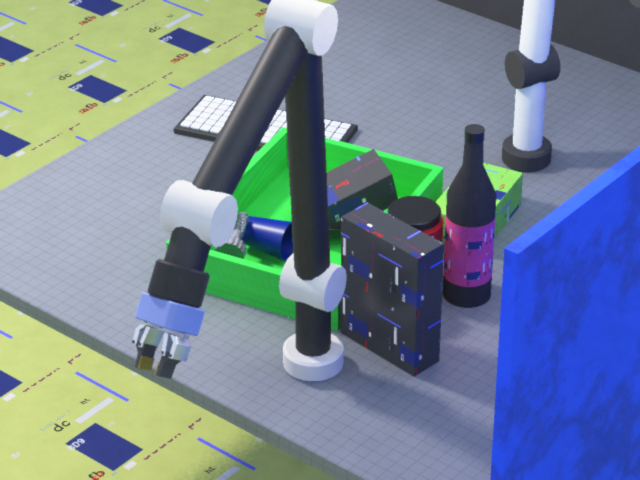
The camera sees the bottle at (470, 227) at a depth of 3.04 meters.
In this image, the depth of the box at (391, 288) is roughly 2.93 meters.
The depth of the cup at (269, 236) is 3.19 meters.
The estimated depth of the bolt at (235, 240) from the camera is 3.13 meters.
